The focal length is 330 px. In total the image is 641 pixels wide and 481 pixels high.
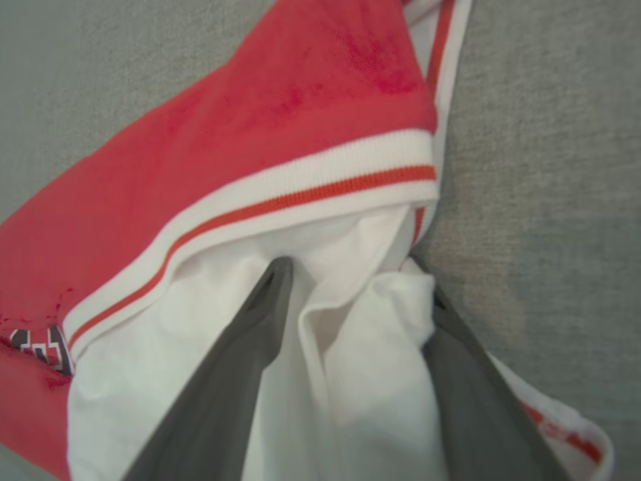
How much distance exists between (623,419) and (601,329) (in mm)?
21

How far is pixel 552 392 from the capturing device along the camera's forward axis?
75 millimetres

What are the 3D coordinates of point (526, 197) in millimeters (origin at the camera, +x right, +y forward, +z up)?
(50, 77, 10)

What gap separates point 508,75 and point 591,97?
0.75 inches

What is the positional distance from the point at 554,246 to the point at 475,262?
0.71 inches

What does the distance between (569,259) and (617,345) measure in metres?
0.021

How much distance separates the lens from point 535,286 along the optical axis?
76mm

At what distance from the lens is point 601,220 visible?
7.0 cm

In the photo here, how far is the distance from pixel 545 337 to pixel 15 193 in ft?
0.994

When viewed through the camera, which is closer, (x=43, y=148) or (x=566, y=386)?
(x=566, y=386)

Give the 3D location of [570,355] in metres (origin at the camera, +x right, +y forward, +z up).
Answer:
(0.058, 0.073, -0.027)

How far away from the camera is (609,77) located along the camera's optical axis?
0.228 feet

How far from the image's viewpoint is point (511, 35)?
79 mm

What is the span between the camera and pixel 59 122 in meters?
0.190

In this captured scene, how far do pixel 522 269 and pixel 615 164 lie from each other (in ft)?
0.100

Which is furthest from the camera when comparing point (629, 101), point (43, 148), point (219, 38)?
point (43, 148)

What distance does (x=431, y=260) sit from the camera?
88mm

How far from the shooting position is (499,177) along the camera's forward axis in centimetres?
8.0

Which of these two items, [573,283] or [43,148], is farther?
[43,148]

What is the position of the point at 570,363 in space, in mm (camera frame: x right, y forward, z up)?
(58, 73, -29)

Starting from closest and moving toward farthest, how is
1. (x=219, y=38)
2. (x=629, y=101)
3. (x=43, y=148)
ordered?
(x=629, y=101)
(x=219, y=38)
(x=43, y=148)

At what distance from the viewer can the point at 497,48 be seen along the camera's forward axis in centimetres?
8.0
